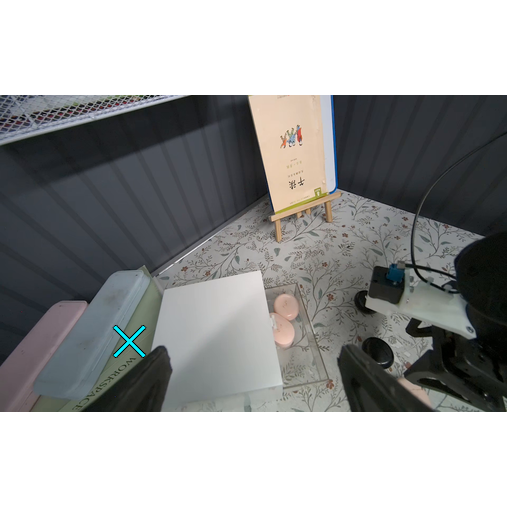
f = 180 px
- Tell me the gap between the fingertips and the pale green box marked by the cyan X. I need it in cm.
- 31.0 centimeters
